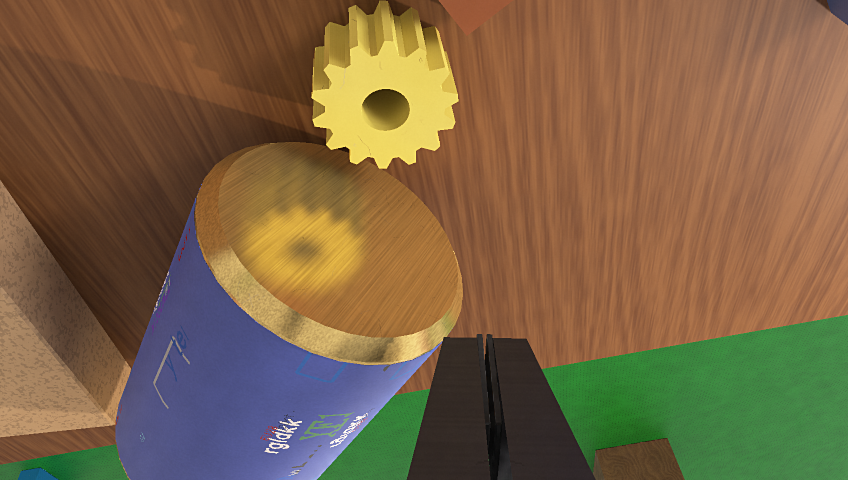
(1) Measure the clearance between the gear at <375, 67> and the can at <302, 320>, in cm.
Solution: 1
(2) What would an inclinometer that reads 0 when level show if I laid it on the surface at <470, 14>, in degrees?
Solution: 0
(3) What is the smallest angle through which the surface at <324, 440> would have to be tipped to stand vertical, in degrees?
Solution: 71
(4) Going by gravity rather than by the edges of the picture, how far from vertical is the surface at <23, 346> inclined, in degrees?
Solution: 90
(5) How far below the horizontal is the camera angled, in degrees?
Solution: 45
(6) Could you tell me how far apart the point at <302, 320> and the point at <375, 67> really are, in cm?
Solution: 6
